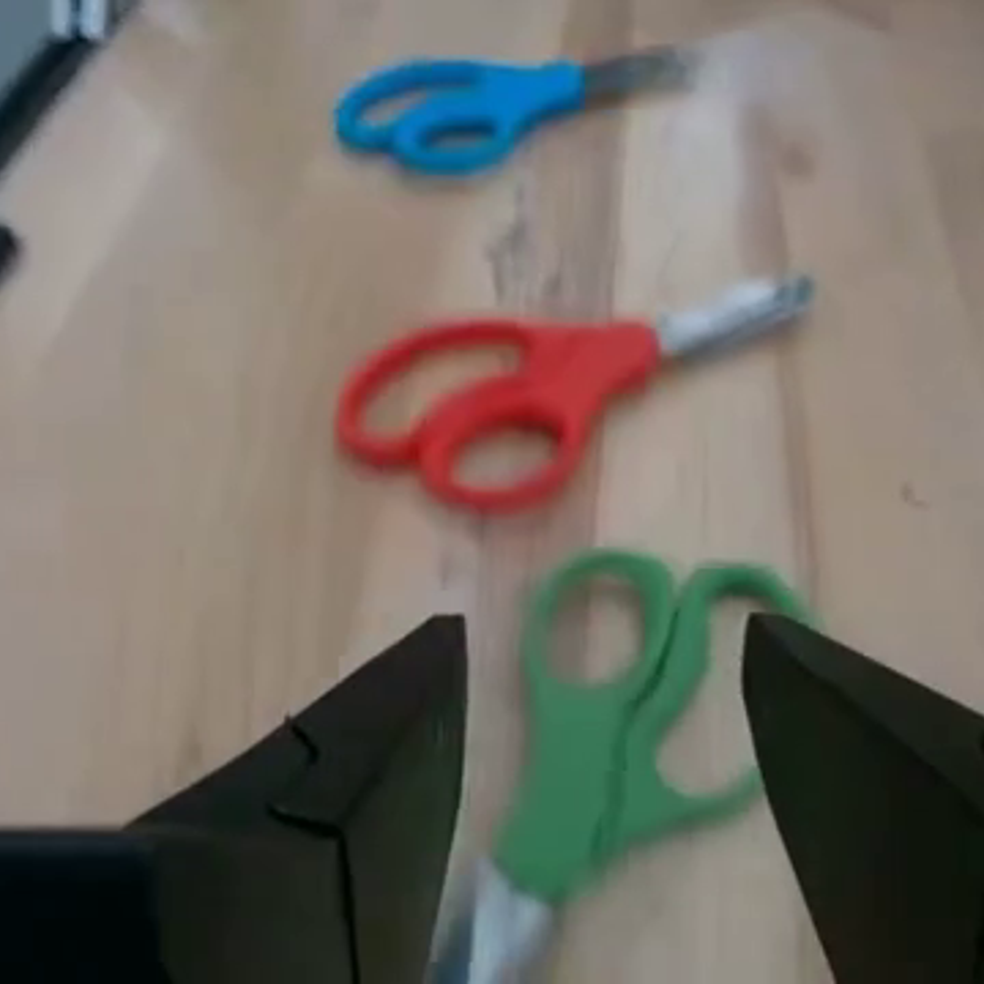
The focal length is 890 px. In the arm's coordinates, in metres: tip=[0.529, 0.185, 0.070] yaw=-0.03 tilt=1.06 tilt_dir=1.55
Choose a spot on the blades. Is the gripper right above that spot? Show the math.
Blades: at (493, 917)
Spot straight below the gripper: (589, 791)
Gap right in the picture ~ -0.014 m
Gap up in the picture ~ -0.019 m
Picture right, in the arm's axes = (cos(yaw), sin(yaw)) = (cos(-0.03), sin(-0.03)) = (1.000, -0.030)
Picture up, in the arm's axes = (-sin(yaw), cos(yaw)) = (0.030, 1.000)
Move = gap right * picture right + gap up * picture up = -0.014 * (1.000, -0.030) + (-0.019) * (0.030, 1.000) = (-0.015, -0.019) m
Goal = tip + move = (0.529, 0.185) + (-0.015, -0.019) = (0.514, 0.166) m
Distance to move = sqrt((-0.015)**2 + (-0.019)**2) = 0.024 m
Lined up (within 0.02 m)? 0.024 >= 0.02, so no
